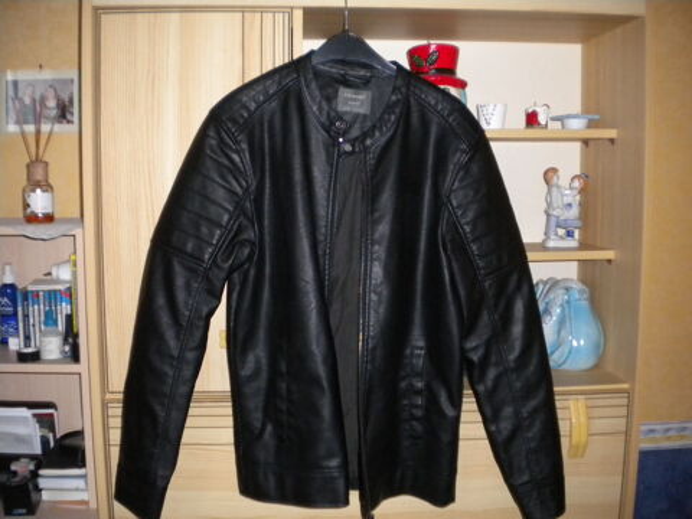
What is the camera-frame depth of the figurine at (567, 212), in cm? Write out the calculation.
Edges: (555, 167), (555, 247)
True size across the line of sight ≈ 18.1 cm
Size in pixels = 247 - 167 = 80 px
Focal length ≈ 700 px
Distance from the camera = focal length × true size / size in pixels = 700 × 18.1 / 80 = 158.4 cm
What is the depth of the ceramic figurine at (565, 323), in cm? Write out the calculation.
Edges: (562, 278), (581, 370)
True size across the line of sight ≈ 21.1 cm
Size in pixels = √((581 - 562)² + (370 - 278)²) = 94 px
Distance from the camera = focal length × true size / size in pixels = 700 × 21.1 / 94 = 157.1 cm
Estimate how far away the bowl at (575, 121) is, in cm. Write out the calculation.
Edges: (550, 119), (599, 119)
True size across the line of sight ≈ 10.4 cm
Size in pixels = 599 - 550 = 49 px
Distance from the camera = focal length × true size / size in pixels = 700 × 10.4 / 49 = 148.6 cm
